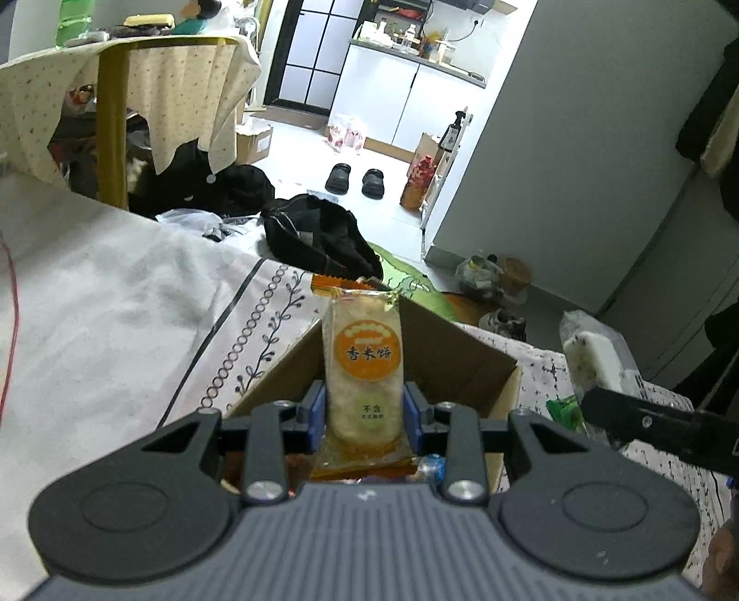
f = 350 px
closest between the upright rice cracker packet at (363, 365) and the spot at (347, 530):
The spot at (347, 530).
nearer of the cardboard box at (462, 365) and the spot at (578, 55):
The cardboard box at (462, 365).
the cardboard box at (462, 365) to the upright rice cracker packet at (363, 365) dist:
16.6 cm.
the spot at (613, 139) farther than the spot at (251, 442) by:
83.2 cm.
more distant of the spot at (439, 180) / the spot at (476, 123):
The spot at (439, 180).
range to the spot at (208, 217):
102.8 cm.
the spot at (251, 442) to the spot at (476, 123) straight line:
134.7 cm.
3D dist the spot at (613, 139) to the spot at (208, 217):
147.5 cm.
